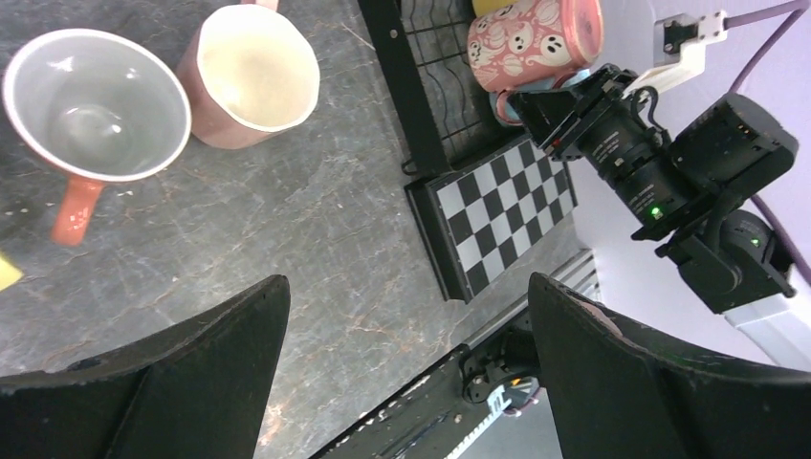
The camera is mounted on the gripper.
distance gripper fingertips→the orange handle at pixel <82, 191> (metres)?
0.21 m

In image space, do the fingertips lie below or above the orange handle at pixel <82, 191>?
below

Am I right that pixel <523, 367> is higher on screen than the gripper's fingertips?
nope

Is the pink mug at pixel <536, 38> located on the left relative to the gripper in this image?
nope

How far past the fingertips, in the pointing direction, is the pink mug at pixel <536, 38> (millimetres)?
326 mm

